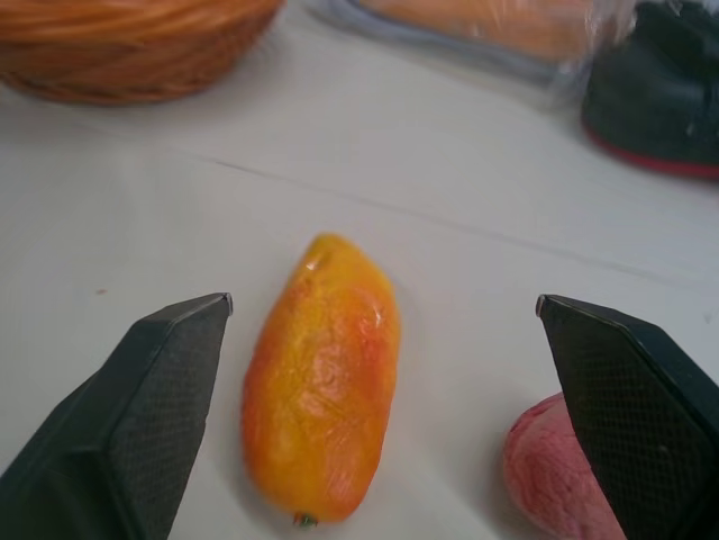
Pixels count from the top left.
Question: At which pixel can you see a gripper-hidden peach, and how far away, in inches? If it isn't there, say "unknown".
Answer: x=552, y=482, 5.2 inches

Question: Could you figure out which of pixel x=604, y=423 and pixel x=334, y=284 is farther away?
Answer: pixel x=334, y=284

Question: 9.3 inches: is pixel x=269, y=359 farther than that from the camera?
Answer: Nope.

